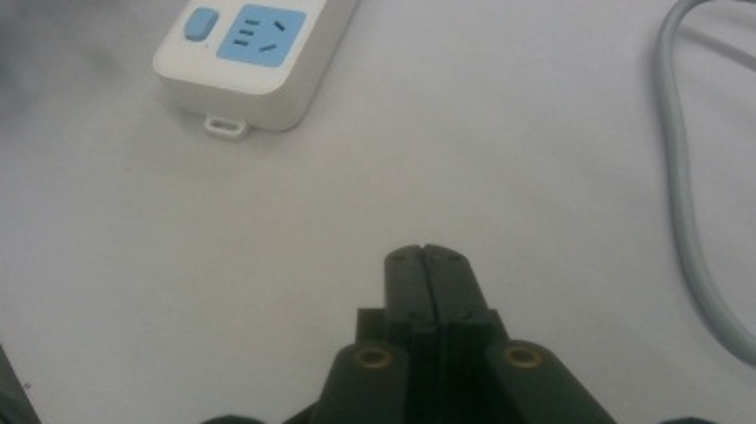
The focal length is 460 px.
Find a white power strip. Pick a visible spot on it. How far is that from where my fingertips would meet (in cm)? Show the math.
Where the fingertips would meet: at (417, 278), depth ≈ 11.2 cm
White power strip: at (244, 53), depth ≈ 20.7 cm
Ahead = object depth − fingertip depth = 20.7 − 11.2 = 9.5 cm
Right of the fingertips ≈ -7.1 cm
Down from the fingertips ≈ -9.7 cm
Total distance = √(ahead² + right² + down²) = √(9.5² + (-7.1)² + (-9.7)²) = 15.3 cm
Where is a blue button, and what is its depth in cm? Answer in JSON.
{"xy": [204, 24], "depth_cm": 21.5}
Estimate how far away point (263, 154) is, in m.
0.221
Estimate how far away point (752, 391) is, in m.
0.161
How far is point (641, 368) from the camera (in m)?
0.168
